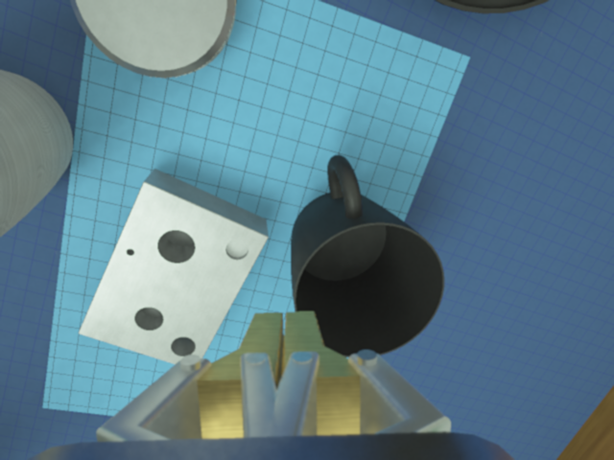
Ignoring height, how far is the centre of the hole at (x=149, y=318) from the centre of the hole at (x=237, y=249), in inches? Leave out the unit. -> 3.1
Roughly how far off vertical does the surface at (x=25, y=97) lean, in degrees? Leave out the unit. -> 5
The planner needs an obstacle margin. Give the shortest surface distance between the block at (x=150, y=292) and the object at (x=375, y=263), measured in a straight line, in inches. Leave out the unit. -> 0.7
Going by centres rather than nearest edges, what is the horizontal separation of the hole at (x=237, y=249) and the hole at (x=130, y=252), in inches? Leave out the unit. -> 2.7
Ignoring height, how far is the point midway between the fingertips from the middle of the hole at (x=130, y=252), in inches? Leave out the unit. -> 3.6
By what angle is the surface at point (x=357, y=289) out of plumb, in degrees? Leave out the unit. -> 6
